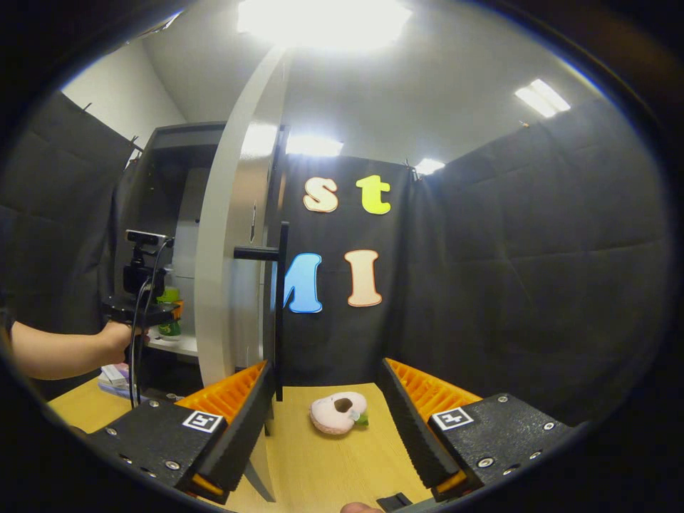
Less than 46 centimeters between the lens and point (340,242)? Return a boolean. false
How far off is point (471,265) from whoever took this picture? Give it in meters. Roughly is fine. about 0.81 meters
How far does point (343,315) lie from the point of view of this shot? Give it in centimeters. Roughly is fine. about 97 centimeters
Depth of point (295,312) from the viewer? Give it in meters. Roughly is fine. about 0.88 meters
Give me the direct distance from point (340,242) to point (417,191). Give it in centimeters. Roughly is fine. about 56 centimeters
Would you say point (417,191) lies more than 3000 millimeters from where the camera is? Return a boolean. false
